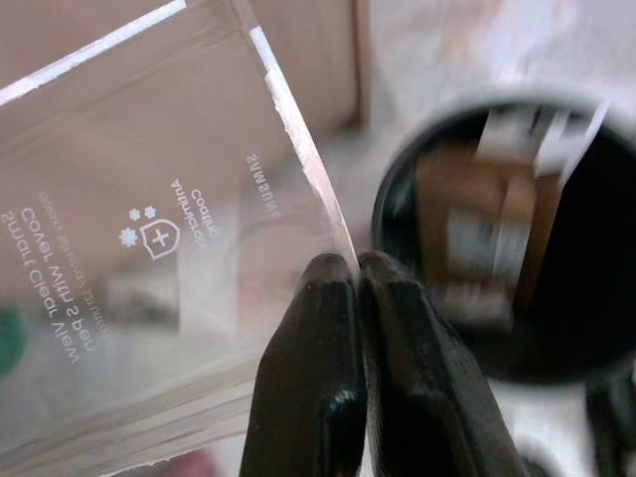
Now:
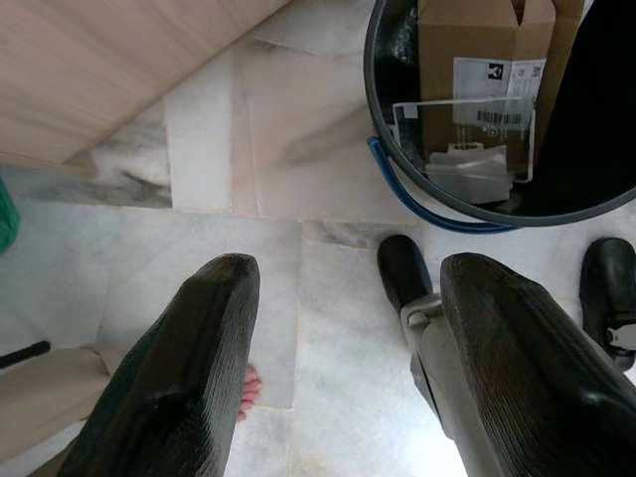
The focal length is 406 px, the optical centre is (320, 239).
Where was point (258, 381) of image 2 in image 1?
out of view
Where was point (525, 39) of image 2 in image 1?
[510, 211]
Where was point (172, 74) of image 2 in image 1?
hidden
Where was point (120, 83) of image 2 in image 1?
hidden
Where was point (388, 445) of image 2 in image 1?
out of view
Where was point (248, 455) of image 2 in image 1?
out of view
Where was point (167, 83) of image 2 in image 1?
hidden
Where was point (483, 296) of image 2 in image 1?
on the gripper
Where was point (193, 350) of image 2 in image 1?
on the gripper
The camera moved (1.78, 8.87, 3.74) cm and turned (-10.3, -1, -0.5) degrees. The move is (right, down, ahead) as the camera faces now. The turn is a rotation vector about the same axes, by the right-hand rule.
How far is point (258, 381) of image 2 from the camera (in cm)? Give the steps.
Match in image 1: out of view, so can't triangulate
Depth ≈ 66.3 cm
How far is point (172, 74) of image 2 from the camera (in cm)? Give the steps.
Match in image 1: hidden, so can't triangulate
Depth ≈ 60.5 cm
